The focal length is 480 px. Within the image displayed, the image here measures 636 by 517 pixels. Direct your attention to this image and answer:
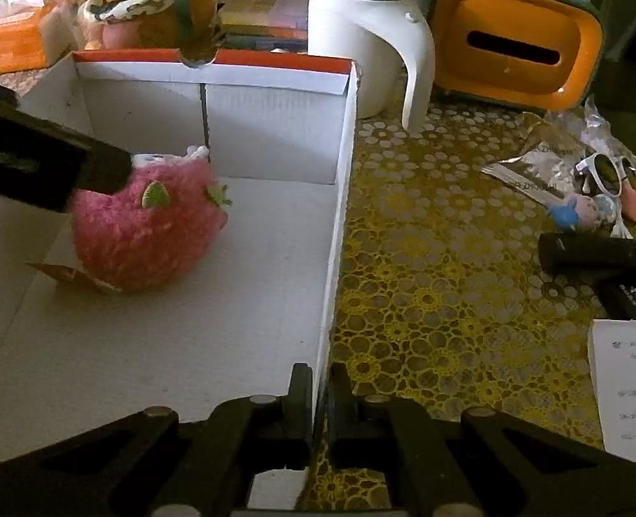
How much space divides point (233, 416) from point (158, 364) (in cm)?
18.7

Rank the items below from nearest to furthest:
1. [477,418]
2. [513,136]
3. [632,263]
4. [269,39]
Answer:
[477,418] → [632,263] → [513,136] → [269,39]

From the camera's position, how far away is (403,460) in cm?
6.9

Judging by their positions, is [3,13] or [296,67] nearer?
[296,67]

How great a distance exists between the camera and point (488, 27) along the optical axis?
1.283ft

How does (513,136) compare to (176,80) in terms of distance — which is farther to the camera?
(513,136)

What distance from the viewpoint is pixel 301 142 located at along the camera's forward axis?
332 mm

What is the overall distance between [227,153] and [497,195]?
21.9 centimetres

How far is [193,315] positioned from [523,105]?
383mm

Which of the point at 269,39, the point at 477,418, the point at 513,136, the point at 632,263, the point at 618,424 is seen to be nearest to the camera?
the point at 477,418

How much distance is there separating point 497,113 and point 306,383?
445mm

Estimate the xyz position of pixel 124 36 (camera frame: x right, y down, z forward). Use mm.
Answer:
(-208, -238, 446)

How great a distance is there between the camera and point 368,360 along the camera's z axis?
27.3 centimetres

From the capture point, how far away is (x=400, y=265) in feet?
1.051

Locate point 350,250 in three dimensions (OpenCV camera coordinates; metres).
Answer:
(0.022, -0.005, 0.326)

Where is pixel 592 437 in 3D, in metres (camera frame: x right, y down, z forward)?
(0.165, 0.108, 0.240)

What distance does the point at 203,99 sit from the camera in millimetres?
311

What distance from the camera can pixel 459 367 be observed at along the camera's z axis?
27.1 cm

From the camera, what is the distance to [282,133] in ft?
1.077

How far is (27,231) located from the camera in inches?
10.27

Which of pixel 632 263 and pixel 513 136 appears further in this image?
pixel 513 136

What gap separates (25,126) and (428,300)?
0.254 m

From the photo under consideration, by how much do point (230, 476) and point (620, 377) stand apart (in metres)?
0.290
